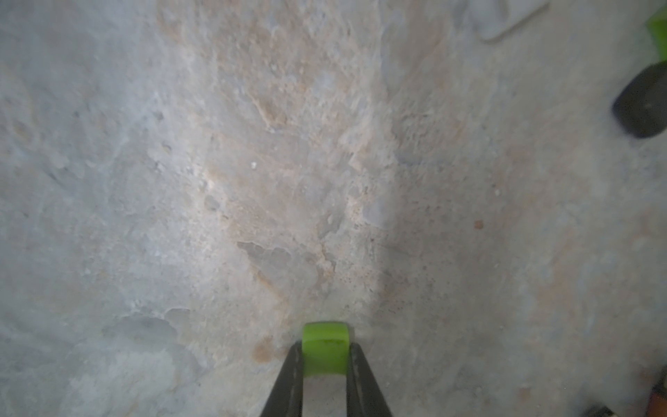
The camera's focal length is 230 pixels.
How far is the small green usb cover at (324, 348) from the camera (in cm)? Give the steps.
Physical size ≈ 1.8 cm
Opposite edges: (301, 349), (349, 347)
Size in pixels = √((349 - 301)² + (349 - 347)²) = 48 px
Distance from the camera = focal length × physical size / size in pixels = 230 × 1.8 / 48 = 8.6 cm
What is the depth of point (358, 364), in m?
0.078
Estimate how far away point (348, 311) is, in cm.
9.5
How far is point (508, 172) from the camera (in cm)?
8.6
